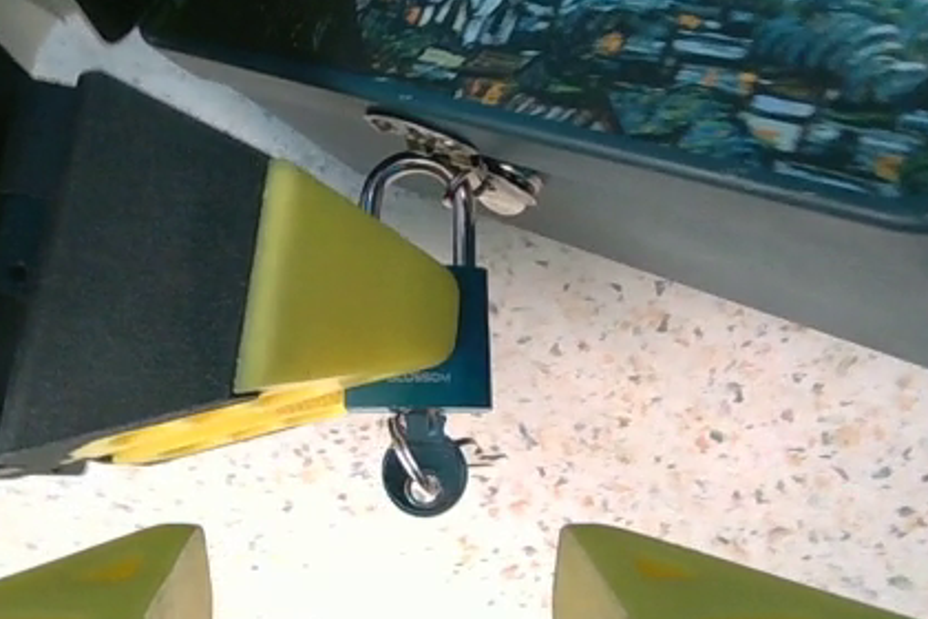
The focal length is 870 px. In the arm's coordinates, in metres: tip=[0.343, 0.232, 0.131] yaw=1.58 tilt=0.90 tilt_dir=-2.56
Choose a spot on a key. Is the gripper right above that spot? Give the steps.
Key: pixel (420, 474)
Where the gripper would land: (689, 519)
Offset right in the picture ≈ -0.021 m
Offset up in the picture ≈ 0.009 m
Picture right, in the arm's axes = (cos(yaw), sin(yaw)) = (cos(1.58), sin(1.58)) = (-0.009, 1.000)
Picture up, in the arm's axes = (-sin(yaw), cos(yaw)) = (-1.000, -0.009)
Move = offset right × picture right + offset up × picture up = -0.021 × (-0.009, 1.000) + 0.009 × (-1.000, -0.009) = (-0.009, -0.021) m
Target = tip + move = (0.343, 0.232) + (-0.009, -0.021) = (0.334, 0.211) m
Length of the move = √((-0.009)² + (-0.021)²) = 0.023 m
Lined up (within 0.02 m)? 0.023 ≥ 0.02, so no
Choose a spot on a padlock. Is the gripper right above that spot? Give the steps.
Padlock: pixel (473, 343)
Where the gripper would land: (689, 519)
Offset right in the picture ≈ -0.011 m
Offset up in the picture ≈ 0.030 m
Picture right, in the arm's axes = (cos(yaw), sin(yaw)) = (cos(1.58), sin(1.58)) = (-0.009, 1.000)
Picture up, in the arm's axes = (-sin(yaw), cos(yaw)) = (-1.000, -0.009)
Move = offset right × picture right + offset up × picture up = -0.011 × (-0.009, 1.000) + 0.030 × (-1.000, -0.009) = (-0.030, -0.011) m
Target = tip + move = (0.343, 0.232) + (-0.030, -0.011) = (0.313, 0.221) m
Length of the move = √((-0.030)² + (-0.011)²) = 0.032 m
Lined up (within 0.02 m)? 0.032 ≥ 0.02, so no
